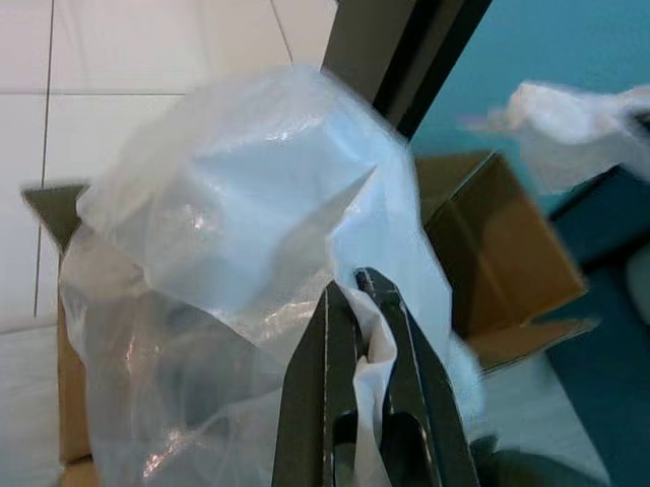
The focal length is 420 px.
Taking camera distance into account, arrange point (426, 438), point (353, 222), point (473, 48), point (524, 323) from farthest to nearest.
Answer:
point (524, 323) → point (473, 48) → point (353, 222) → point (426, 438)

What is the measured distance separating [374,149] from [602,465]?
0.969 m

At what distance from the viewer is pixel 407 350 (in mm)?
76

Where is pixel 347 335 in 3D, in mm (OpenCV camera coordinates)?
(4, 18, 79)

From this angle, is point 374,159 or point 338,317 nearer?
point 338,317

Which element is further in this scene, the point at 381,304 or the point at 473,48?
the point at 473,48

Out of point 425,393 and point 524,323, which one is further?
point 524,323

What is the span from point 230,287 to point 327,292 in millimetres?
49

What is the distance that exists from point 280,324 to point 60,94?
3.742 ft

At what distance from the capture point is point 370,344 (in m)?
0.079

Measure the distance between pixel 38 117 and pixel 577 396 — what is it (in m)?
1.326

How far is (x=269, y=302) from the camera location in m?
0.127

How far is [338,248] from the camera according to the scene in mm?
107

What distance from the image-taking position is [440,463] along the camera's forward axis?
0.205 feet

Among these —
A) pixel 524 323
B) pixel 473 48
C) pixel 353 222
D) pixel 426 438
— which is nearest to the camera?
pixel 426 438

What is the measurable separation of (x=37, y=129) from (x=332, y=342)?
1095 millimetres

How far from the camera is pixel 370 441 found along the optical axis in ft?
0.211

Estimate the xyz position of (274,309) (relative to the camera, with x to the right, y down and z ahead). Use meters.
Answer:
(-0.016, 0.021, 0.126)

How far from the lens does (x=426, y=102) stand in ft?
1.474

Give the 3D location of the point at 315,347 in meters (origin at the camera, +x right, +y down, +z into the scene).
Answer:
(-0.002, 0.020, 0.078)

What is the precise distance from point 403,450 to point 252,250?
0.258 ft

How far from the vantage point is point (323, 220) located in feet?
0.417

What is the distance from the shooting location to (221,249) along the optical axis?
0.130 metres
